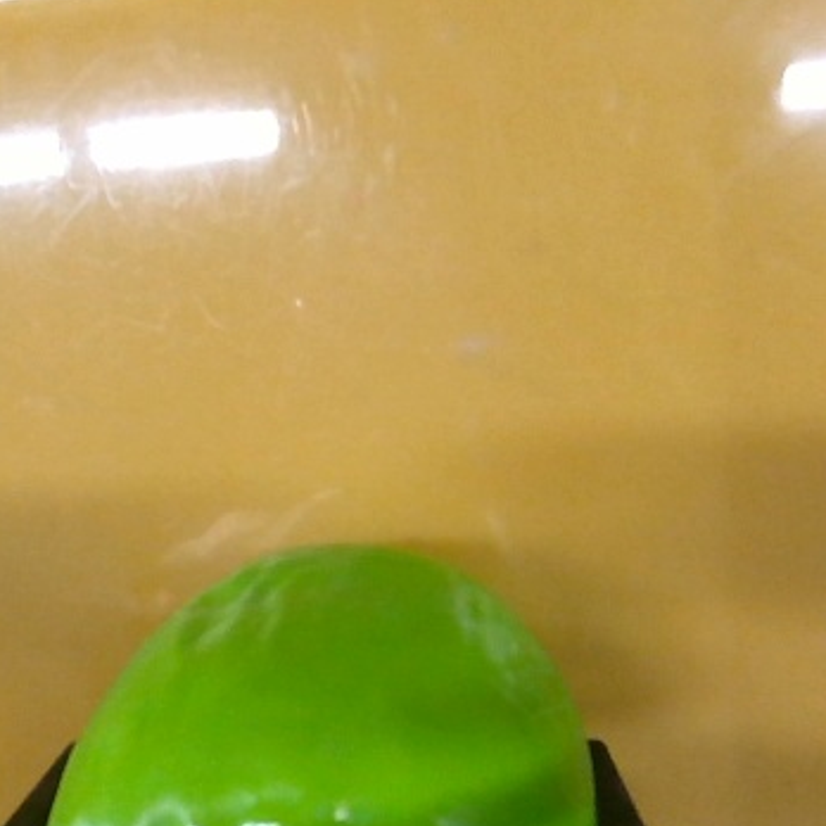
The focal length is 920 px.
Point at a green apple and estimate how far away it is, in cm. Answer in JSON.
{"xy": [321, 817], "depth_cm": 10.1}
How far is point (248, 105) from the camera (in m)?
0.152
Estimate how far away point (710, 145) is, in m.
0.145
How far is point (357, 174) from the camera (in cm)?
15.2
